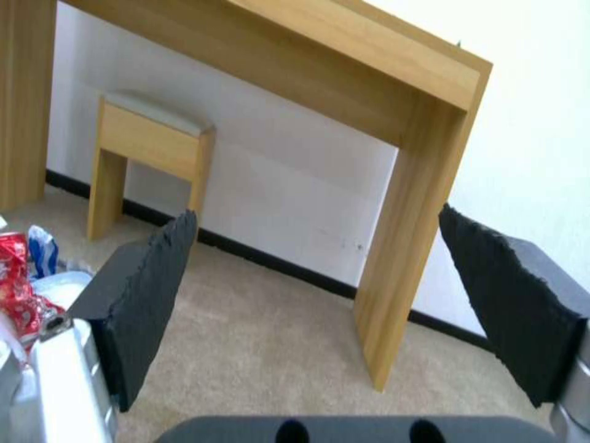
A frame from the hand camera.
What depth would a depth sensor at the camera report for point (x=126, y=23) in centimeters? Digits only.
110
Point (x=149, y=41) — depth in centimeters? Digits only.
116
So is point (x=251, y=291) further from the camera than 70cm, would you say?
Yes
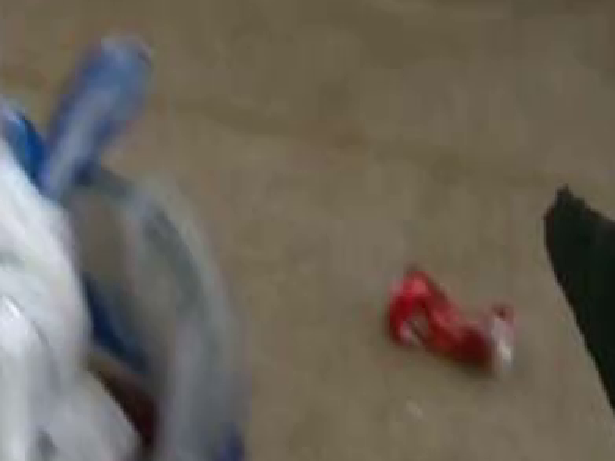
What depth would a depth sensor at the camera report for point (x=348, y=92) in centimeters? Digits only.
113
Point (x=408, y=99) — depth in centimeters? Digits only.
111
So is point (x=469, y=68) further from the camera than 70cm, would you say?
Yes
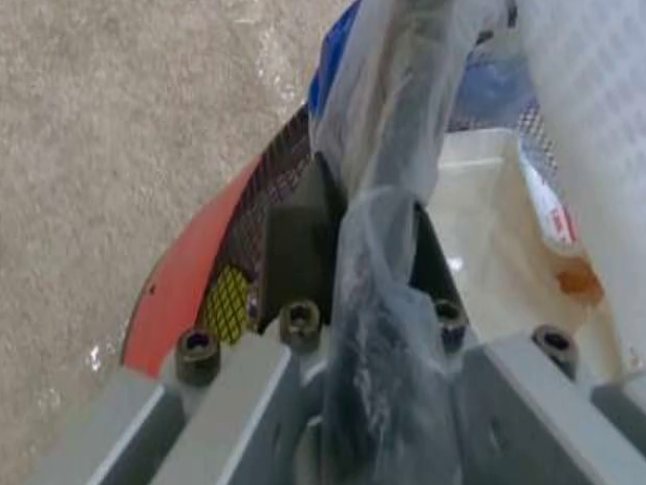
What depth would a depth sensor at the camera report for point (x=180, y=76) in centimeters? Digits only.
46
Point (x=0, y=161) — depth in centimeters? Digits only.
37
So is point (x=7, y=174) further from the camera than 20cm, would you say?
Yes
